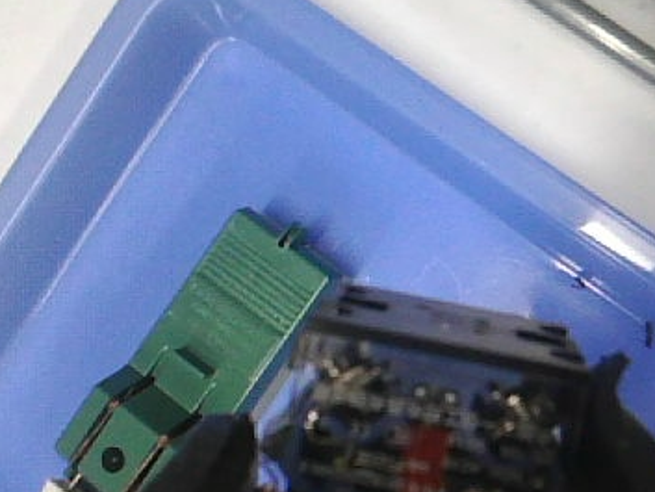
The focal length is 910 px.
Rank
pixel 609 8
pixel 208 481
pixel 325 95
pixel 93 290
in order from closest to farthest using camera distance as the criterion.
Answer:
pixel 208 481, pixel 609 8, pixel 325 95, pixel 93 290

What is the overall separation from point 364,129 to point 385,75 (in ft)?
0.11

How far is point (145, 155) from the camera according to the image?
0.36m

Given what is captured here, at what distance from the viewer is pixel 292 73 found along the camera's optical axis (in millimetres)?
339

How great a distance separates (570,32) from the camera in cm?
31.5

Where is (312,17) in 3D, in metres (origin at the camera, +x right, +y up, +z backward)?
(-0.005, 0.077, -0.310)

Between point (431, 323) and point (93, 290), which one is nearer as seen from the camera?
point (431, 323)

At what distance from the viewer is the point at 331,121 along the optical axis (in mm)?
336

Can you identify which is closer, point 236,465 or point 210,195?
point 236,465

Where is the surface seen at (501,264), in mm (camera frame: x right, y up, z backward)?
(61, -6, -315)

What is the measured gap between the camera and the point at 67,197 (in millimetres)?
348

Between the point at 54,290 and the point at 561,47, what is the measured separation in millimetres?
212

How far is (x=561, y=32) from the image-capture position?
1.037 feet

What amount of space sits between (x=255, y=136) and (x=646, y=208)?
5.69 inches

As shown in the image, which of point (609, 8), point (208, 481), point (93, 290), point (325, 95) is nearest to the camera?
point (208, 481)

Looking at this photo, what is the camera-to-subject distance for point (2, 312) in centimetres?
35.7

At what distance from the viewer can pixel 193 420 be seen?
0.31 metres

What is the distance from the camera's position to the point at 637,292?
285 millimetres

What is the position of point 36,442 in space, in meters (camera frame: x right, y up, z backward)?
(-0.112, -0.077, -0.366)

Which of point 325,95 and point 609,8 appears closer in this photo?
point 609,8

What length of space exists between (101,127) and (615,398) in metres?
0.26

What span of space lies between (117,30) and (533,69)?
147 mm

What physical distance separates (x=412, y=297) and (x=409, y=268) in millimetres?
192
